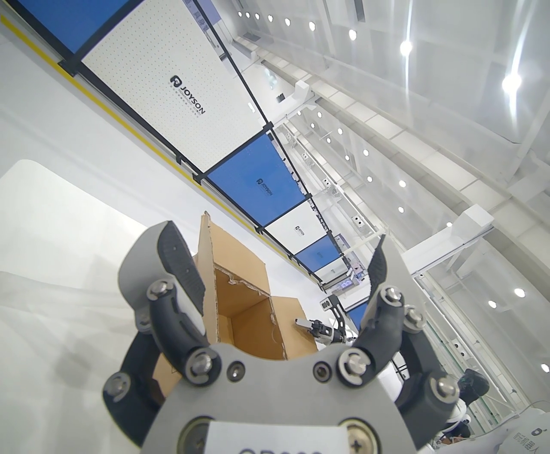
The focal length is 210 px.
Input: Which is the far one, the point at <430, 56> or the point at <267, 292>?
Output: The point at <430, 56>.
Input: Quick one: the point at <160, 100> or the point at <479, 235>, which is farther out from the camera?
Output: The point at <479, 235>.
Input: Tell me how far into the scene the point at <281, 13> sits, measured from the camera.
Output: 9.40 meters.
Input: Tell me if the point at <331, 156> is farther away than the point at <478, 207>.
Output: Yes.
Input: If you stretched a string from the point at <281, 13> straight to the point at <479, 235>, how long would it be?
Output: 12.75 meters.
